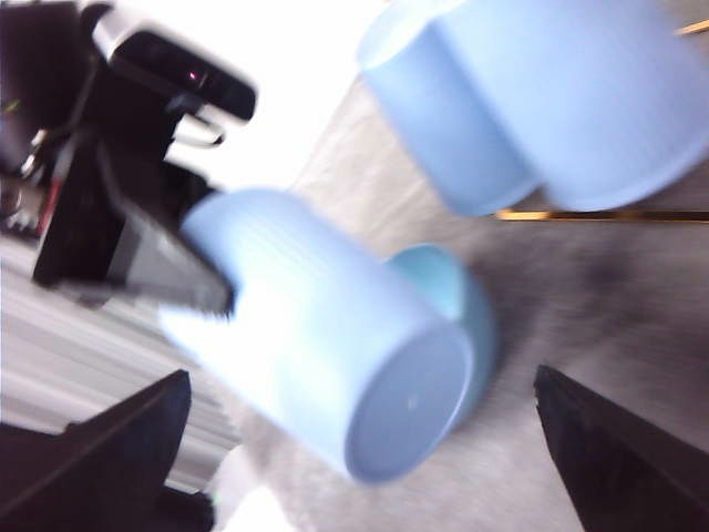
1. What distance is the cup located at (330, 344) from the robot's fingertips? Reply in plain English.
Distance from the fingertips to the cup located at (330, 344): 24 mm.
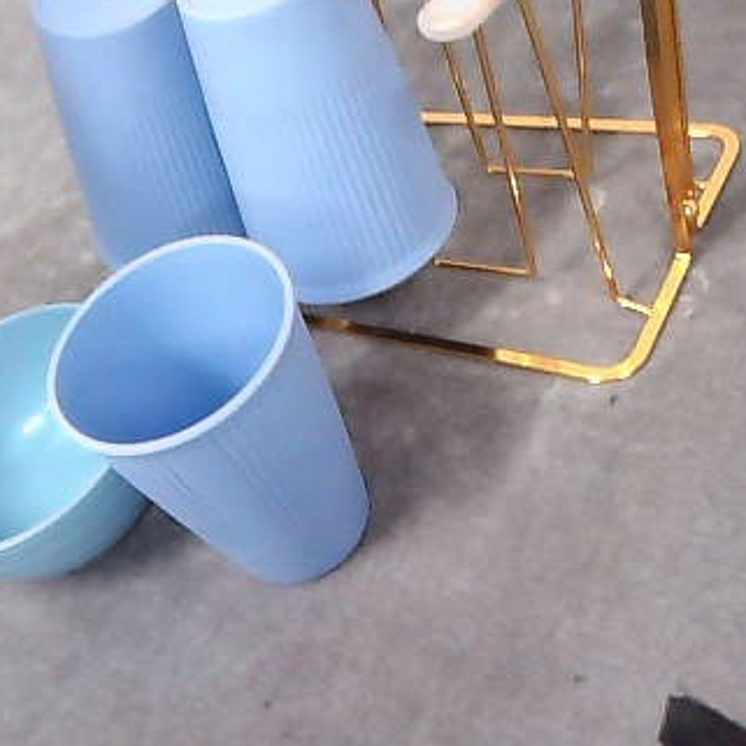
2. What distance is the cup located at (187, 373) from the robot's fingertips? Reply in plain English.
Distance from the fingertips to the cup located at (187, 373): 252 mm.
